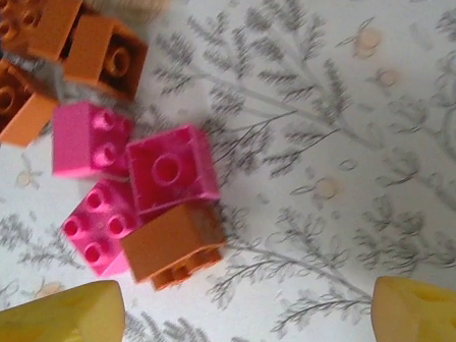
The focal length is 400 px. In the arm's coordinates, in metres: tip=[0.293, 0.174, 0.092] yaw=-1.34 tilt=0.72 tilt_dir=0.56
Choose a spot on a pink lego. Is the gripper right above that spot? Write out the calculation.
Pink lego: pixel (90, 132)
Where the gripper would land: (297, 273)
Gap right in the picture ≈ -0.081 m
Gap up in the picture ≈ 0.060 m
Picture right, in the arm's axes = (cos(yaw), sin(yaw)) = (cos(-1.34), sin(-1.34)) = (0.229, -0.973)
Picture up, in the arm's axes = (-sin(yaw), cos(yaw)) = (0.973, 0.229)
Move = gap right · picture right + gap up · picture up = -0.081 · (0.229, -0.973) + 0.060 · (0.973, 0.229) = (0.040, 0.093) m
Target = tip + move = (0.293, 0.174) + (0.040, 0.093) = (0.333, 0.267) m
Distance to move = √(0.040² + 0.093²) = 0.101 m
Lined up (within 0.02 m)? 0.101 ≥ 0.02, so no
